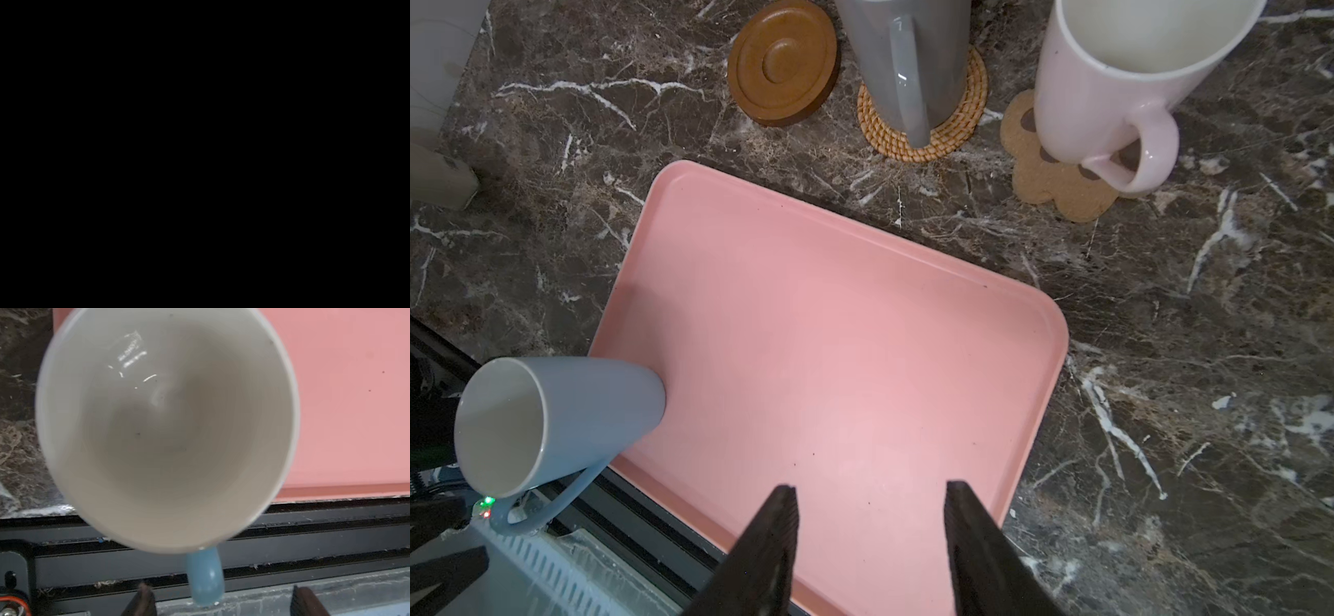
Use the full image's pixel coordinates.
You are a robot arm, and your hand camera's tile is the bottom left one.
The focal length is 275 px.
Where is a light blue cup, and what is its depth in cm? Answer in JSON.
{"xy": [169, 407], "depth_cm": 17.2}
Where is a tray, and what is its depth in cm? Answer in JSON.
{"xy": [405, 331], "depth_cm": 22.6}
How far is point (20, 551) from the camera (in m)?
0.169
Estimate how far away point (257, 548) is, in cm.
21.6
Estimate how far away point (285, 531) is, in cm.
22.1
